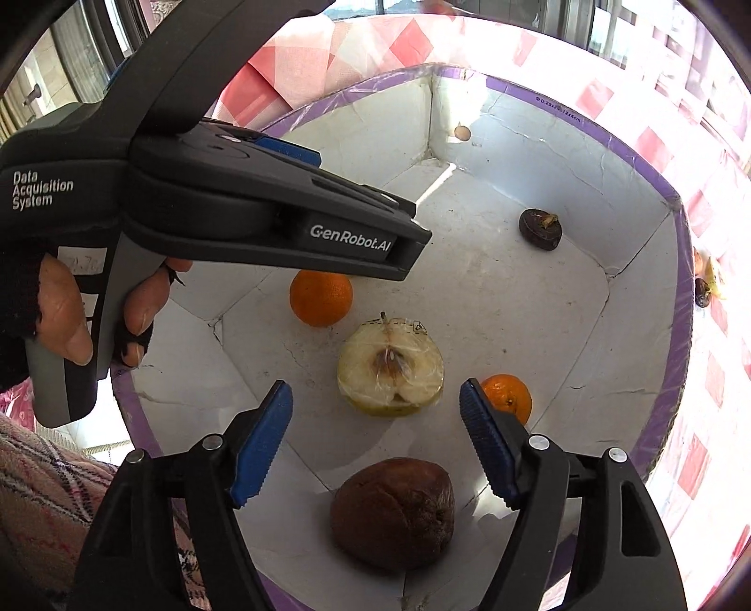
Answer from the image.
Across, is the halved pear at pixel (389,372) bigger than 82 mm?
No
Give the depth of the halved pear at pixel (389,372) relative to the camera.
162 mm
